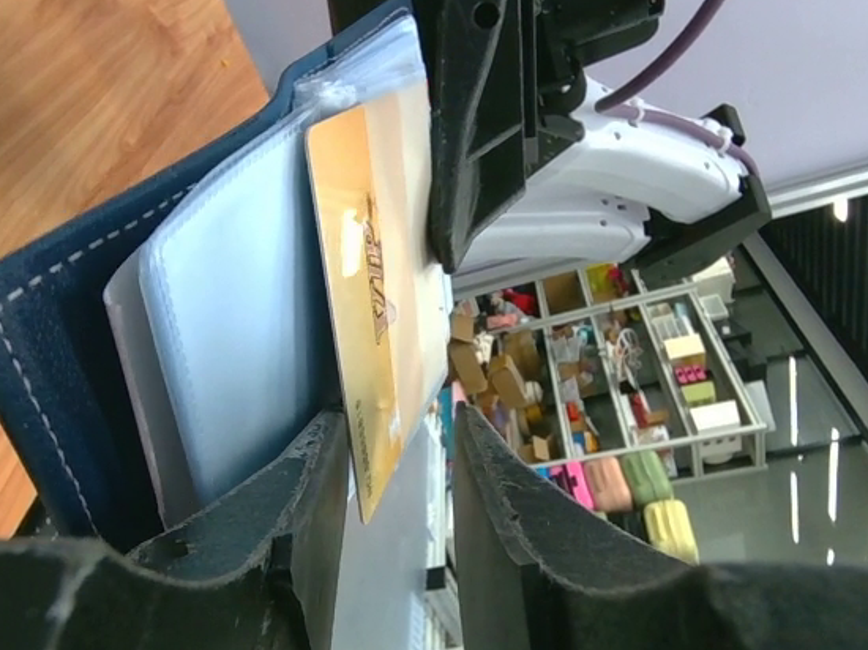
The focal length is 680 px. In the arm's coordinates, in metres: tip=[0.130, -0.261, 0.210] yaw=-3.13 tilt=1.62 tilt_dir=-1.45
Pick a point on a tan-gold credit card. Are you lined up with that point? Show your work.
Tan-gold credit card: pixel (363, 160)
Where the gripper would land, going straight down: (381, 418)
Gap right in the image ≈ -0.042 m
Gap up in the image ≈ 0.034 m
Image right, in the arm's axes = (cos(yaw), sin(yaw)) = (cos(-3.13), sin(-3.13)) = (-1.000, -0.012)
Image up, in the arm's axes = (-sin(yaw), cos(yaw)) = (0.012, -1.000)
Move = gap right * image right + gap up * image up = -0.042 * (-1.000, -0.012) + 0.034 * (0.012, -1.000) = (0.042, -0.033) m
Target = tip + move = (0.130, -0.261) + (0.042, -0.033) = (0.172, -0.294) m
Length of the move = sqrt(0.042^2 + (-0.033)^2) = 0.053 m
Lined up (within 0.02 m)? 0.053 >= 0.02, so no
